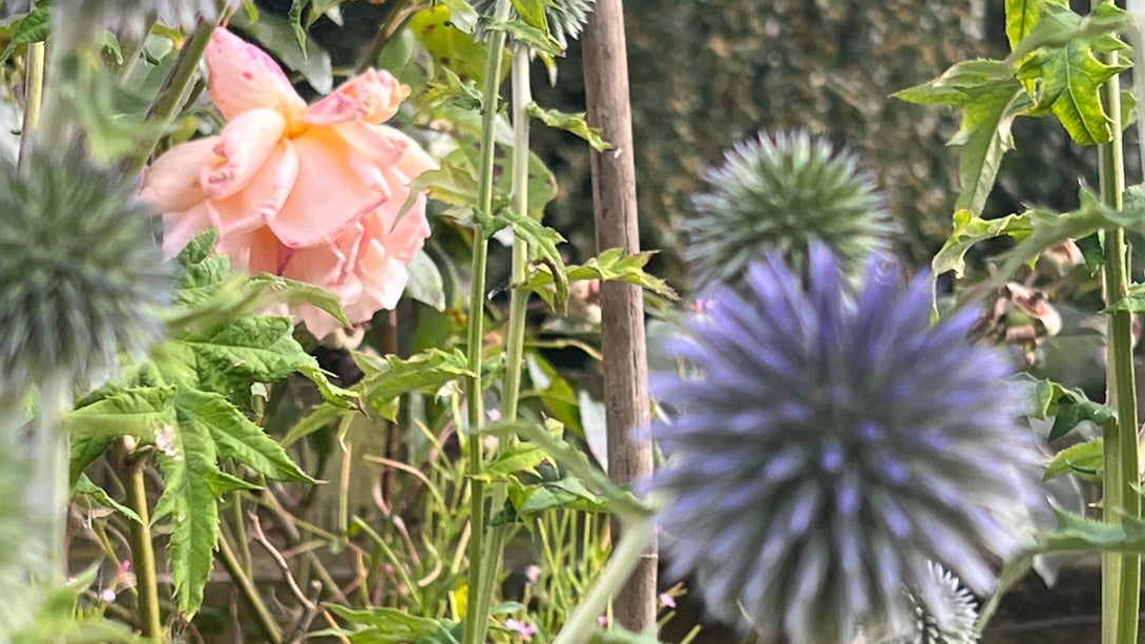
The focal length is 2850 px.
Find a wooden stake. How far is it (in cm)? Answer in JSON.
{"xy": [619, 304], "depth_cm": 114.4}
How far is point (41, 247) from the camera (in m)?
0.649
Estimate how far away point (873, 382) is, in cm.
63.7
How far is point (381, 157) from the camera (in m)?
0.944
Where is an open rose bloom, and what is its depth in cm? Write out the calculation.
Location: (299, 182)
Edges: (211, 100), (413, 257)
Apparent size = sqrt((413 - 211)**2 + (257 - 100)**2) = 256 px
True size ~ 8.4 cm
Depth = focal length * true size / apparent size = 2850 * 8.4 / 256 = 93.5 cm
